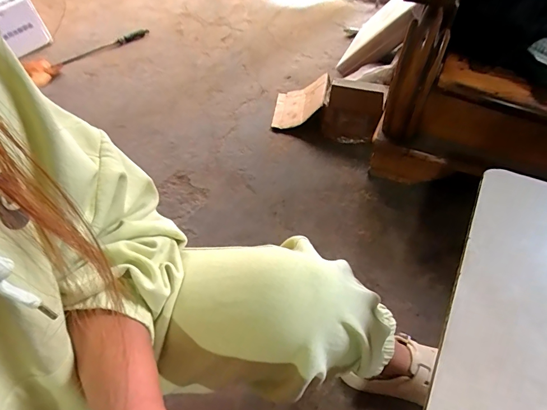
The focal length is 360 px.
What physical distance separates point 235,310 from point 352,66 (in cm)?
107.6

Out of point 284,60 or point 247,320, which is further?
point 284,60

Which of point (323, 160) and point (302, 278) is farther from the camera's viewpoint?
point (323, 160)

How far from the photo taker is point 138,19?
1.535m

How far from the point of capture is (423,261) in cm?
80.3

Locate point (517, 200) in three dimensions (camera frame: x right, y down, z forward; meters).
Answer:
(0.256, -0.005, 0.380)

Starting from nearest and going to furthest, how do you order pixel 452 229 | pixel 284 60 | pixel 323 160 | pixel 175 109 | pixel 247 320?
pixel 247 320, pixel 452 229, pixel 323 160, pixel 175 109, pixel 284 60

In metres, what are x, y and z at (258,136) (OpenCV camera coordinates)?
(-0.047, -0.208, 1.094)

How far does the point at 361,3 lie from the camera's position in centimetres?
153.5

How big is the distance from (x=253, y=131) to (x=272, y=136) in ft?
0.243

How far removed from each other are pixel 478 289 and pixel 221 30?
1.433 metres

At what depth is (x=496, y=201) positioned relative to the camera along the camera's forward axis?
0.385 m

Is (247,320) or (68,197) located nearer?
(68,197)

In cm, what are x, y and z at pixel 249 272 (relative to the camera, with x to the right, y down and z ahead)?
(-2.1, 6.0, 32.2)

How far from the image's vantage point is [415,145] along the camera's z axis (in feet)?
2.677

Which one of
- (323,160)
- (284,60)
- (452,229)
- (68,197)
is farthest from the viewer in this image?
(284,60)

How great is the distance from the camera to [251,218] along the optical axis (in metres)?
0.909

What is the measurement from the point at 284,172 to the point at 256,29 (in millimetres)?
835

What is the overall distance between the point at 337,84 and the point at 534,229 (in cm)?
73.8

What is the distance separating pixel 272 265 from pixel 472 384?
0.602 feet

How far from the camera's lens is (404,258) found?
0.822 metres

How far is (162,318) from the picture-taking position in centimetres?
33.2

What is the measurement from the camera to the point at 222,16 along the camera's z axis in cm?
151.1
